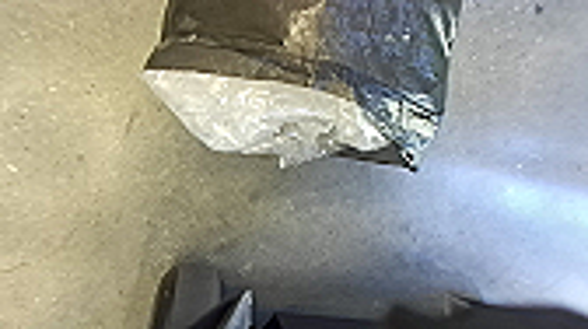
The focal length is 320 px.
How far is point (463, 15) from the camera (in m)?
0.522
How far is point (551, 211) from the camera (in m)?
0.685
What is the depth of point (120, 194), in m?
0.413
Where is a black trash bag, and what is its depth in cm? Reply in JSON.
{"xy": [302, 82], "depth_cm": 22.3}
